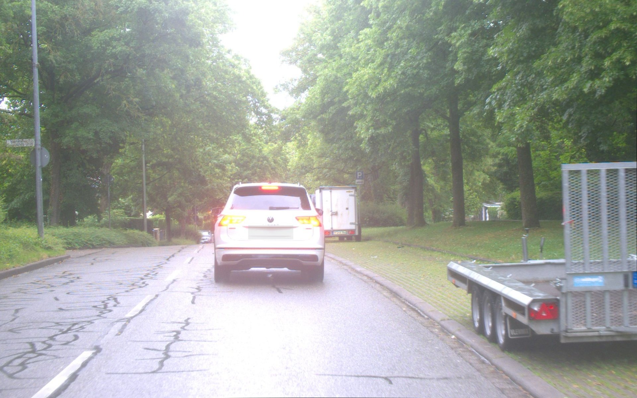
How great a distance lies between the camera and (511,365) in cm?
956

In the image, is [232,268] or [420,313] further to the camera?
[232,268]

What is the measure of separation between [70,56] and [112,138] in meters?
3.61

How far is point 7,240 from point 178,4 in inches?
779

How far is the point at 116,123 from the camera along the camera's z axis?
150ft

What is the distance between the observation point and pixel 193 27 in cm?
4479

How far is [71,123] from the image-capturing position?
47.7 m

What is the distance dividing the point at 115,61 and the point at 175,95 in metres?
5.34

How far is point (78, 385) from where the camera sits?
8.68m

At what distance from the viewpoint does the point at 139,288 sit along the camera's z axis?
17.9 m

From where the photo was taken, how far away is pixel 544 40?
21592mm

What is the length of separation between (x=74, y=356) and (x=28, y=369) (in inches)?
20.0

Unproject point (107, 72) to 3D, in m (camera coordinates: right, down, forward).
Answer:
(-8.68, -5.05, 47.15)

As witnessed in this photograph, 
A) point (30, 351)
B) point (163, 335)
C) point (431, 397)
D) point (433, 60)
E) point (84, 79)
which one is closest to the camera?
point (431, 397)

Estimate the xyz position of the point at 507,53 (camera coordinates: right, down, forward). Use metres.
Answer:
(3.78, -2.78, 22.45)

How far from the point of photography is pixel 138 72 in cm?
4671

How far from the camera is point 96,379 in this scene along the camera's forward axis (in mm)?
8964

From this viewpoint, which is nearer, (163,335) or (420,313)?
(163,335)

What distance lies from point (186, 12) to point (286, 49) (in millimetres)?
22933

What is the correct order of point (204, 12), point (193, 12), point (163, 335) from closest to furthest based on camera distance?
point (163, 335)
point (193, 12)
point (204, 12)

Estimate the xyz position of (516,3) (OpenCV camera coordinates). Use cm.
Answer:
(377, -359, 2148)

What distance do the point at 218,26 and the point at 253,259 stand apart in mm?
38674

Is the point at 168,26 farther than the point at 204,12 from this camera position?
No
